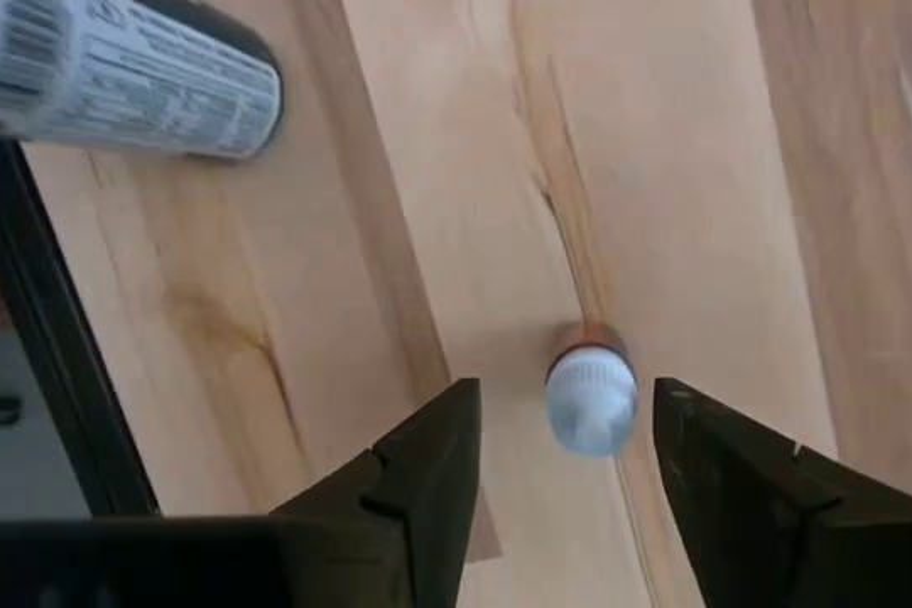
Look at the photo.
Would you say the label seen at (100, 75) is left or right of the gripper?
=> left
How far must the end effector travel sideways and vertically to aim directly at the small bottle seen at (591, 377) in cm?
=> 0.2 centimetres right, 1.0 centimetres up
